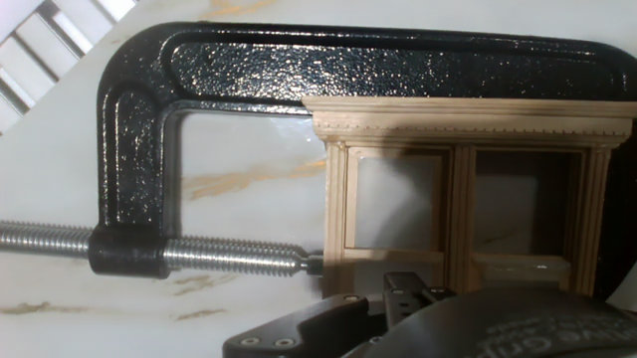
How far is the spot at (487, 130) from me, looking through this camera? 8.5 in
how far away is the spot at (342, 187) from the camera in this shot 9.0 in
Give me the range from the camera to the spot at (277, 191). 10.1 in
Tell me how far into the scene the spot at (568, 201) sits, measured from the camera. 9.3 in
